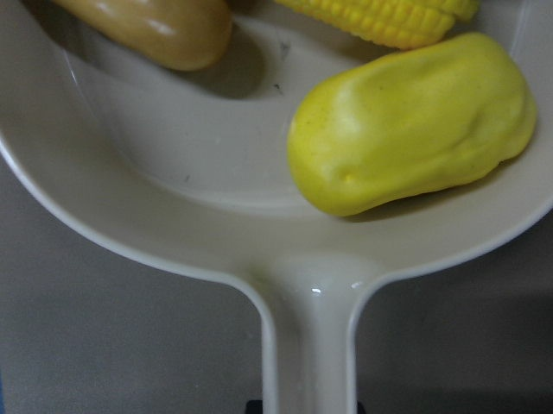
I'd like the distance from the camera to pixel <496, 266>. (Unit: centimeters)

around 20.6 centimeters

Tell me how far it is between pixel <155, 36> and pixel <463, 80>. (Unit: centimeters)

around 11.5 centimeters

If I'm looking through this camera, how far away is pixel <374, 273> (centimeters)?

around 13.6 centimeters

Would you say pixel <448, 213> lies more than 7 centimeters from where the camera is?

yes

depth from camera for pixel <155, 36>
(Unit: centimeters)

around 15.4 centimeters

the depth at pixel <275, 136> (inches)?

around 7.3 inches

